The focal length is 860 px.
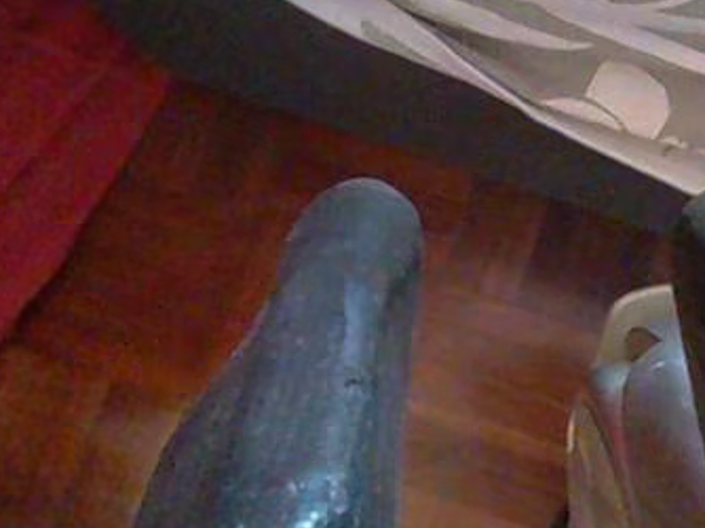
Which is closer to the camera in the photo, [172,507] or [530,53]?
[172,507]

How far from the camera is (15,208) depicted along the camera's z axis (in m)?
0.498

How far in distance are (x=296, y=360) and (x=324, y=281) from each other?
0.036 ft

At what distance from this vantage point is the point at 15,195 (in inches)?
19.38

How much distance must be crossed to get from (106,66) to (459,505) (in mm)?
335

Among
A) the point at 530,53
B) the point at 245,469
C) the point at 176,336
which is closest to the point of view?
the point at 245,469

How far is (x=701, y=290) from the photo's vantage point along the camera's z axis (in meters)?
0.087

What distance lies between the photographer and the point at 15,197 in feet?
1.618

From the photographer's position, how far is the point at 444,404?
53.1cm

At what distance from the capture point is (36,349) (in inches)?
22.27

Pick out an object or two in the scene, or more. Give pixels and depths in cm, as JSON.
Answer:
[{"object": "wooden floor", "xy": [81, 510], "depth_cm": 55.1}]

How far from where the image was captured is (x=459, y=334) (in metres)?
0.535

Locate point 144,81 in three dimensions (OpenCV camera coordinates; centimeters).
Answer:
(-12.9, -11.6, 54.9)

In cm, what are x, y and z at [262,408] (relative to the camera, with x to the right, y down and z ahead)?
(-0.6, 1.0, 6.3)

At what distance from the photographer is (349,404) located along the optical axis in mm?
63

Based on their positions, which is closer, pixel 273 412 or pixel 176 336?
pixel 273 412

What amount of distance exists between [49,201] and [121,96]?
0.249 ft

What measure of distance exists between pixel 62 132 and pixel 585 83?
1.095 feet
